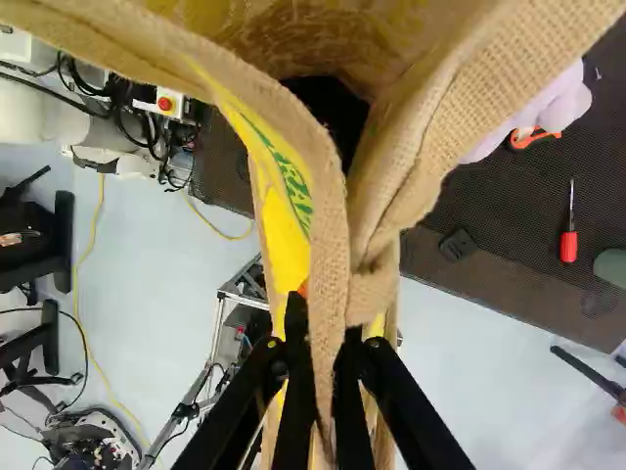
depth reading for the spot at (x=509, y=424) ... 56.3 in
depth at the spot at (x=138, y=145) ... 24.3 in
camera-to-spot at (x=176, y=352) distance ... 55.5 in
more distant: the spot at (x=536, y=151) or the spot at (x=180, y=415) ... the spot at (x=180, y=415)
